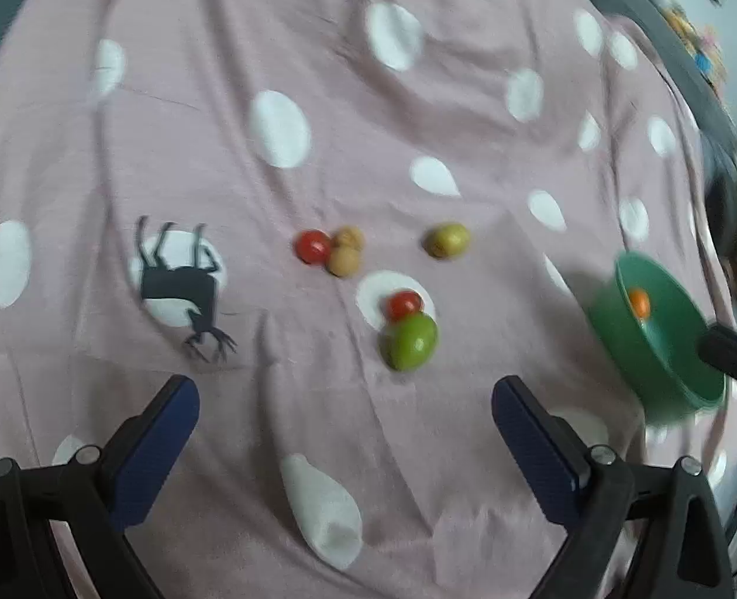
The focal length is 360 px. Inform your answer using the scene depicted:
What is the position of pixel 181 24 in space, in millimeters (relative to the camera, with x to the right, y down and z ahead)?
(-159, -234, 208)

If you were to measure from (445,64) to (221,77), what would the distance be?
234 millimetres

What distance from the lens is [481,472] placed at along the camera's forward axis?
0.676 feet

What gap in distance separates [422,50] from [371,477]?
15.19 inches

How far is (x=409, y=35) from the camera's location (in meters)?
0.29

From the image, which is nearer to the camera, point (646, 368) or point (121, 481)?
point (121, 481)

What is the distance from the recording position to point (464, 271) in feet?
1.14

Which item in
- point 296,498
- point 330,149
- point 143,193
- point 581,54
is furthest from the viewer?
point 581,54

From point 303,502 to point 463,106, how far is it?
0.41m

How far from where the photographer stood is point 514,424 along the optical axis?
3.72 inches

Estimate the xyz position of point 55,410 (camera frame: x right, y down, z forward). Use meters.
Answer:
(-0.206, 0.079, 0.162)

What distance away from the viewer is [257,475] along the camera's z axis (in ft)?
0.60

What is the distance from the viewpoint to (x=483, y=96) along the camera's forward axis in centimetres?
36.3

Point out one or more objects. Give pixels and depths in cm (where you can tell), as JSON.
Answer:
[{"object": "red tomato", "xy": [403, 305], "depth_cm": 27.9}, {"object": "green fruit", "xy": [412, 343], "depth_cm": 25.2}, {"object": "yellow-green fruit", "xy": [447, 240], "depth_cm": 33.5}, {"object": "pink polka-dot blanket", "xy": [232, 71], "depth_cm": 24.8}, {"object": "orange", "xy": [640, 302], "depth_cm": 33.3}, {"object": "green bowl", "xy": [659, 357]}]

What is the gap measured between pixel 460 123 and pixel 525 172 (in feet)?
0.49

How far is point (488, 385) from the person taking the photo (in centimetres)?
27.0

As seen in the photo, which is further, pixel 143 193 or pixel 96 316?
pixel 143 193

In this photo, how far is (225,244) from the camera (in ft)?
0.79
